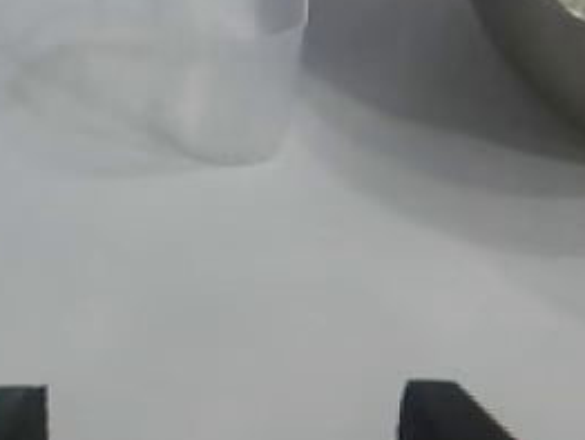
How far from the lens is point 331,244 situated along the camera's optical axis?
0.372m

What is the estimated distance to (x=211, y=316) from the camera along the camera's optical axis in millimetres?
355

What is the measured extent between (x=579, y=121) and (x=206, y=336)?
5.68 inches

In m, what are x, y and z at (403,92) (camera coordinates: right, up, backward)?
(0.039, 0.046, -0.410)

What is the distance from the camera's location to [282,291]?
36.1 cm

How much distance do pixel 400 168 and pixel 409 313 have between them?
56 mm

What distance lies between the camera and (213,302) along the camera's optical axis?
14.06 inches

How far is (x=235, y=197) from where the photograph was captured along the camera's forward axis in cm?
37.9

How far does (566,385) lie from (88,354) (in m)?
0.145

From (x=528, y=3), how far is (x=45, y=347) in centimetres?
17.7

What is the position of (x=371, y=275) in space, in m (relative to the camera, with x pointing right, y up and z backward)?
(0.025, -0.018, -0.367)

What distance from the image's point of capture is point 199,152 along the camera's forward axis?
0.388m

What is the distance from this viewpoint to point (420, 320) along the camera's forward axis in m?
0.359

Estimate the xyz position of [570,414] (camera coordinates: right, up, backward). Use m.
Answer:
(0.082, -0.057, -0.345)

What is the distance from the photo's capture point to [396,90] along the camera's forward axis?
0.410 m

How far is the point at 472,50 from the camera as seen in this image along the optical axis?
42.2 cm

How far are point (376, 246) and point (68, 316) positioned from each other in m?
0.101
